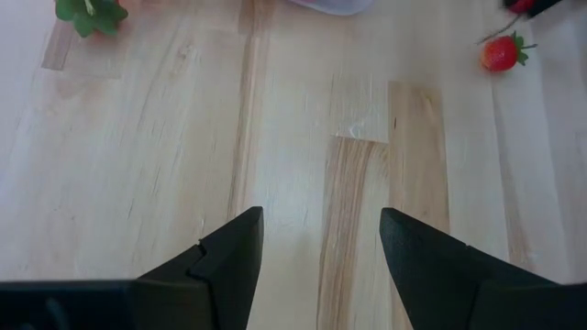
[request] Sideways adjustment for the strawberry seen at (x=497, y=55) in centimeters?
[reply] right 14.4
[request] What's the approach-axis offset to the strawberry seen at (x=497, y=55) from the fingertips in centimeters?
[reply] 14.6
[request] up/down in my cam frame to face the strawberry seen at (x=497, y=55)
[reply] up
